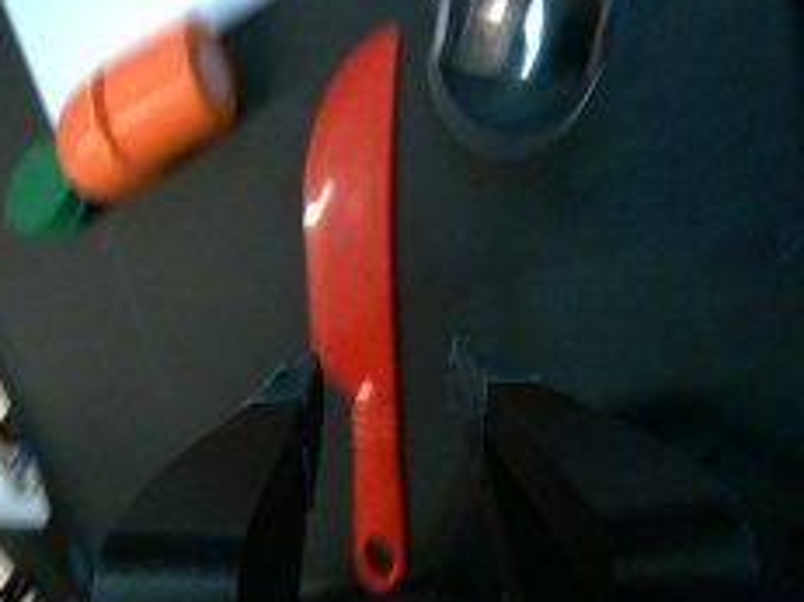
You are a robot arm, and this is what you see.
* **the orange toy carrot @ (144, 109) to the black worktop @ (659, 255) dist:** 19.8cm
